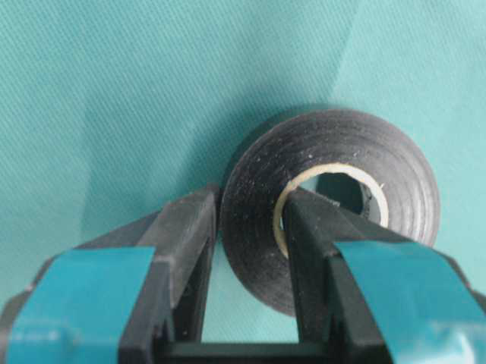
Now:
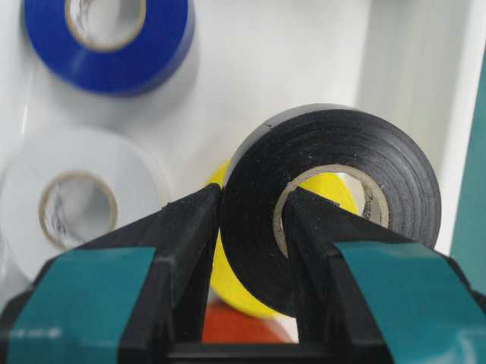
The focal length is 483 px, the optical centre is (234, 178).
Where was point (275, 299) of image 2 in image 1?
moved
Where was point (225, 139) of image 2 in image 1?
out of view
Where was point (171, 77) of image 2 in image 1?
out of view
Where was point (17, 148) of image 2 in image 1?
out of view
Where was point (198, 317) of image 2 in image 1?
on the gripper
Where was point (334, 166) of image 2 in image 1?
moved
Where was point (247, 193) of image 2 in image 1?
moved
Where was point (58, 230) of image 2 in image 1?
out of view
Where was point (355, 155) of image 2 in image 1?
moved
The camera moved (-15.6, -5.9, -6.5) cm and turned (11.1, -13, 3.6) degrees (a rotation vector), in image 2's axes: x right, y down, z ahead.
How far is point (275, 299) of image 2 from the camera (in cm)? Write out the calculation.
In image 1: it moved, so can't triangulate
Estimated depth ≈ 14.7 cm
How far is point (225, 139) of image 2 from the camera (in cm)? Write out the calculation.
In image 1: out of view, so can't triangulate
Estimated depth ≈ 23.4 cm
